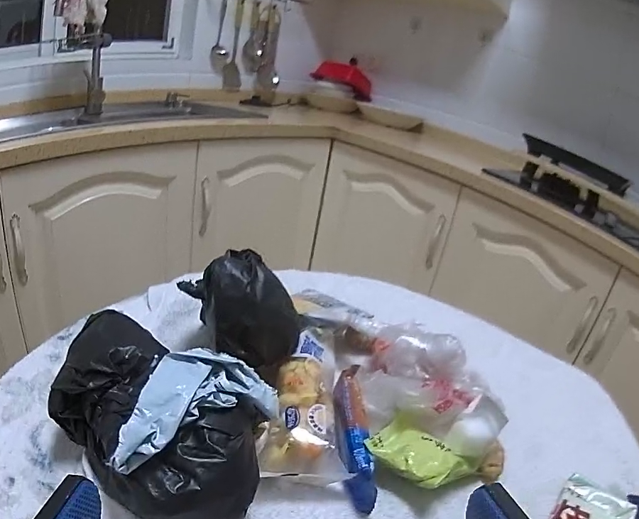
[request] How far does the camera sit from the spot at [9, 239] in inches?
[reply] approx. 30.9 inches
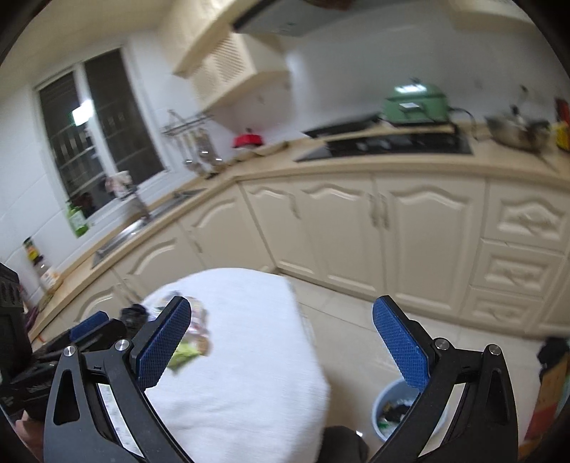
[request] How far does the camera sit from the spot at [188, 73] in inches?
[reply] approx. 53.5 inches
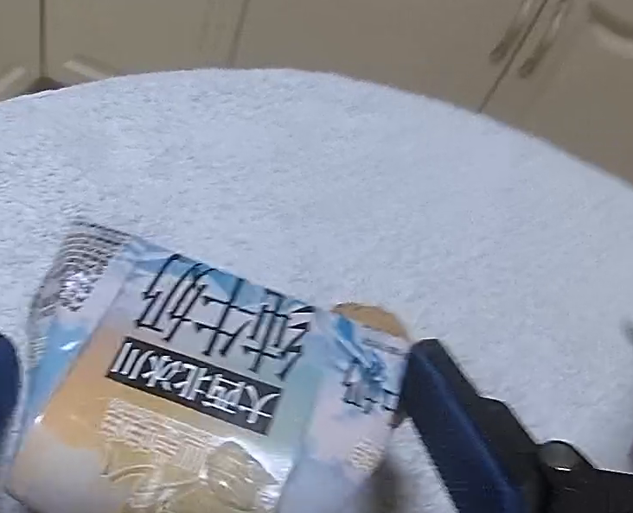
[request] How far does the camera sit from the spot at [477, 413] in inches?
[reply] approx. 3.8 inches
